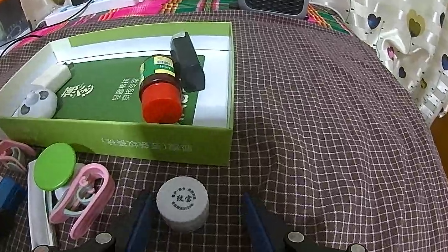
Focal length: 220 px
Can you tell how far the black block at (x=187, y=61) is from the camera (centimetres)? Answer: 16.3 centimetres
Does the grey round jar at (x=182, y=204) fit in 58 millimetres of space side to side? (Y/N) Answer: Y
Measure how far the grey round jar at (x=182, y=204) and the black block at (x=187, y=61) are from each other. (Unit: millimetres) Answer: 110 millimetres
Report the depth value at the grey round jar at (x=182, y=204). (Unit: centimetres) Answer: 10.4 centimetres
